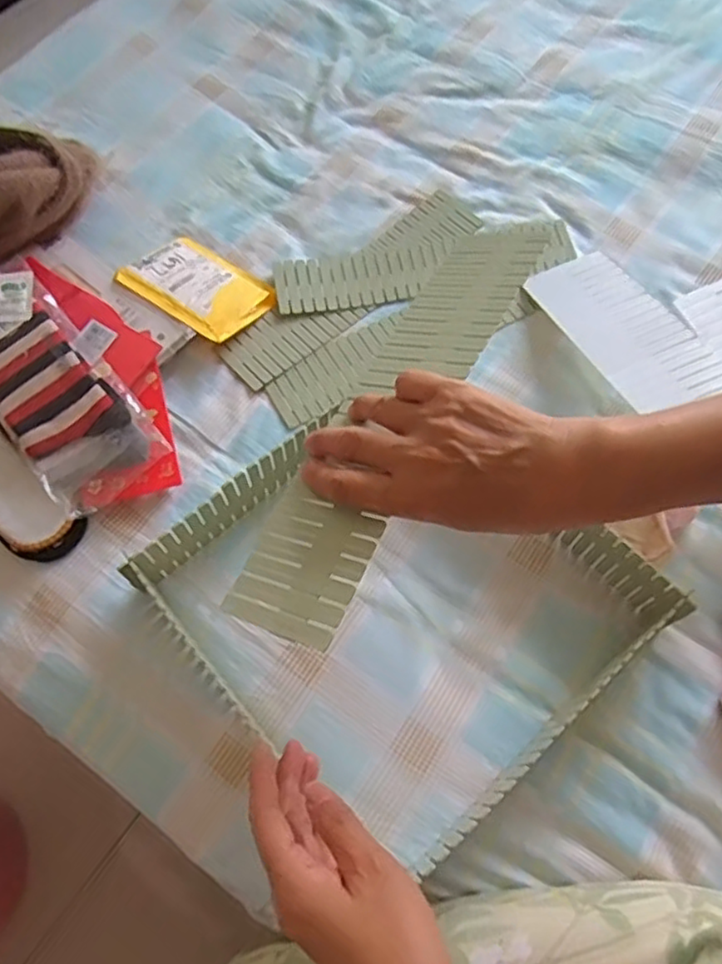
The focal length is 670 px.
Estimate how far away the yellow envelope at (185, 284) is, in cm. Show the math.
Opposite edges: (114, 276), (275, 303)
Physical size ~ 16.4 cm
Size in the image = sqrt((275 - 114)**2 + (303 - 276)**2) = 163 px
Distance from the camera = focal length * physical size / size in the image = 670 * 16.4 / 163 = 67.4 cm
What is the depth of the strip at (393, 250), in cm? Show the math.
Opposite edges: (278, 313), (480, 220)
Physical size ~ 23.6 cm
Size in the image = sqrt((480 - 278)**2 + (313 - 220)**2) = 222 px
Distance from the camera = focal length * physical size / size in the image = 670 * 23.6 / 222 = 71.2 cm
